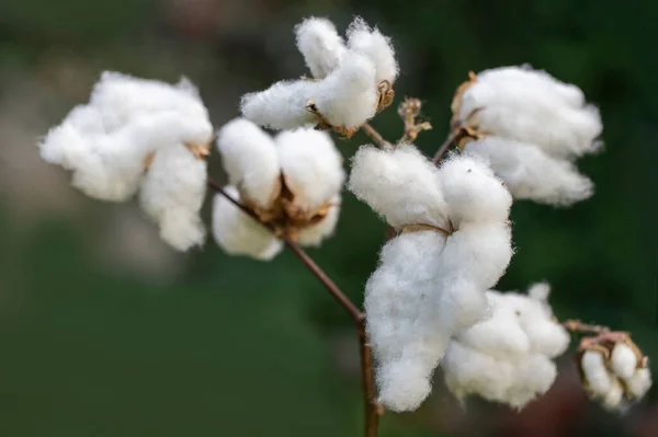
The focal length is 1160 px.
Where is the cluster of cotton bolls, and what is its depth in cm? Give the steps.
Position in the image: (428, 260)
Edges: (410, 409), (445, 161)
Size in pixels = sqrt((445 - 410)**2 + (409 - 161)**2) = 250 px
Actual size ~ 8.5 cm
Distance = focal length * actual size / size in pixels = 1160 * 8.5 / 250 = 39.4 cm
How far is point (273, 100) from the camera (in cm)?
41.5
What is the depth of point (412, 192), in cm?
40.4
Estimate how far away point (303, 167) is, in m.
0.55
